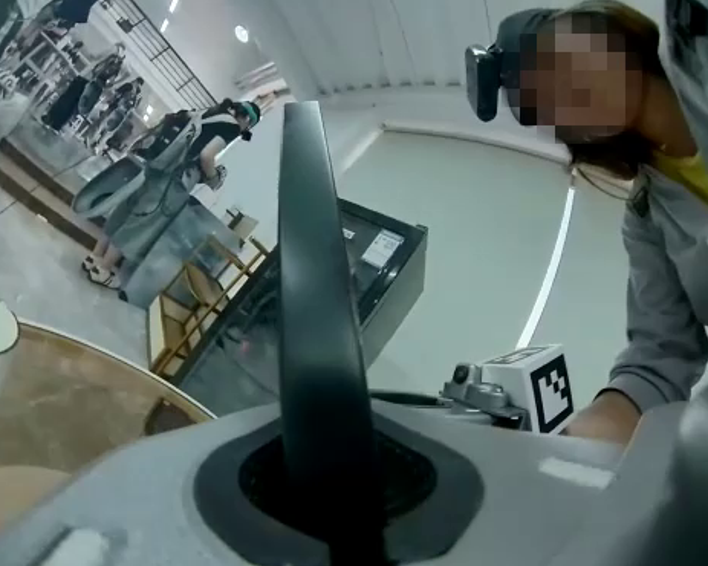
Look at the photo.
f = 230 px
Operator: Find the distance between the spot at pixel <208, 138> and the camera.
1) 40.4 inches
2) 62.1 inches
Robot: 1
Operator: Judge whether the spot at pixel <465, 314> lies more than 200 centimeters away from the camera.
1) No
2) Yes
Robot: 1
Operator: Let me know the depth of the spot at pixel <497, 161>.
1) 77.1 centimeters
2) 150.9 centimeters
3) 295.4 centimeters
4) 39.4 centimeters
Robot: 2
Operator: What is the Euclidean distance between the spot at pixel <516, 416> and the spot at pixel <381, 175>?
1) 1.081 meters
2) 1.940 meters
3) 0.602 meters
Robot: 2
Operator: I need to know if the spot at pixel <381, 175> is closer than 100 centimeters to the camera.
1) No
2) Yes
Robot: 1
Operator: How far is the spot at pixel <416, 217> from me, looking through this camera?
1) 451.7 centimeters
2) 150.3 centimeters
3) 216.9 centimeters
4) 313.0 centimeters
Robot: 2
